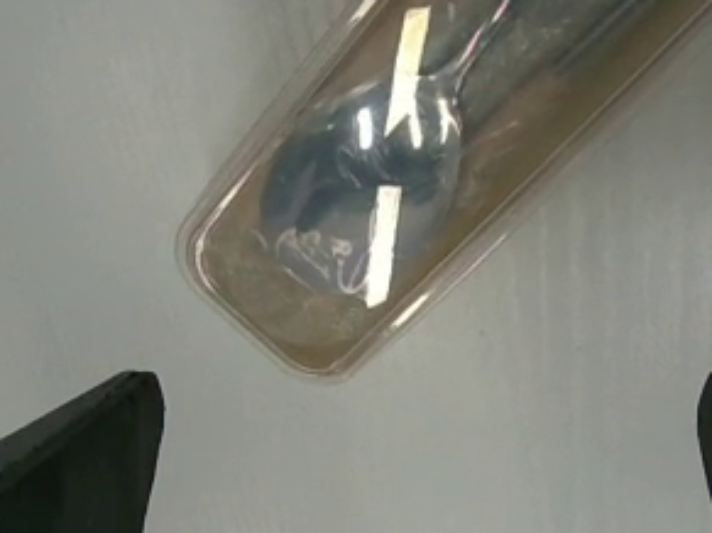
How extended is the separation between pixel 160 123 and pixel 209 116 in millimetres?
13

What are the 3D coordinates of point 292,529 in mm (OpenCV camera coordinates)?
(-17, 74, 270)

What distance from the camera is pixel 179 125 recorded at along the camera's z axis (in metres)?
0.228

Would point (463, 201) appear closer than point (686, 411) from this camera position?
Yes

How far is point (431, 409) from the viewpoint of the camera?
23.7 cm

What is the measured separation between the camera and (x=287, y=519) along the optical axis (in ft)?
0.884

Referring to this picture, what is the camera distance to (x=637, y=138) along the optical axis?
19.2 cm

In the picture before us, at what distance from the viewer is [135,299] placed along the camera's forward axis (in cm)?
25.4

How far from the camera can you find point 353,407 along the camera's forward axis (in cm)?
24.5

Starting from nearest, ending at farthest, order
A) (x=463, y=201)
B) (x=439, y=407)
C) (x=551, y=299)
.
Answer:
(x=463, y=201) → (x=551, y=299) → (x=439, y=407)

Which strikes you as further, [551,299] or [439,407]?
[439,407]

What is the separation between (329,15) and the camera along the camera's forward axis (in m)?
0.204

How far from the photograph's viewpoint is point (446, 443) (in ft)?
0.788

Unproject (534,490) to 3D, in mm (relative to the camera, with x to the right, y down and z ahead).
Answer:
(45, 56, 237)

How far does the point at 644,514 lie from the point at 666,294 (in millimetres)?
60

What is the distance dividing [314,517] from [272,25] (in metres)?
0.134

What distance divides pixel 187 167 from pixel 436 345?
0.073 meters
